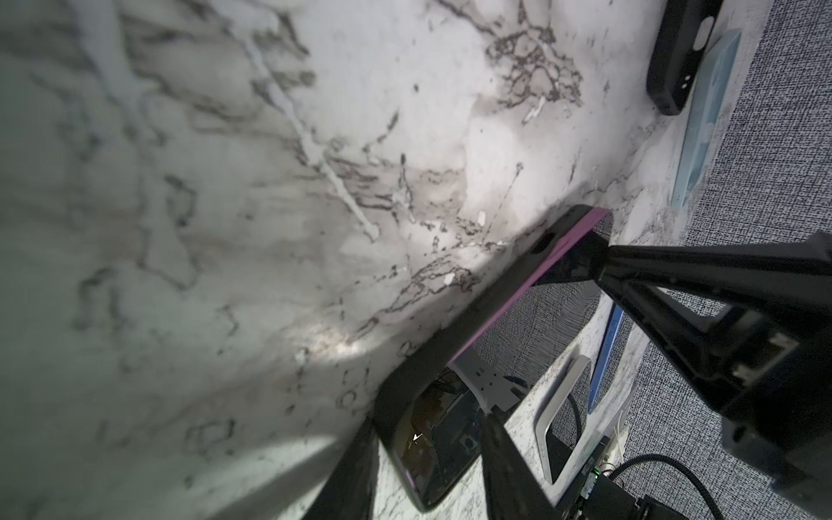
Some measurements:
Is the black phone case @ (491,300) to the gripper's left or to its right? right
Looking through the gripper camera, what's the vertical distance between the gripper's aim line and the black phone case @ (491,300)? up 2.5 centimeters
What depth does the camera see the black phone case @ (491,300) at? roughly 11.5 centimeters
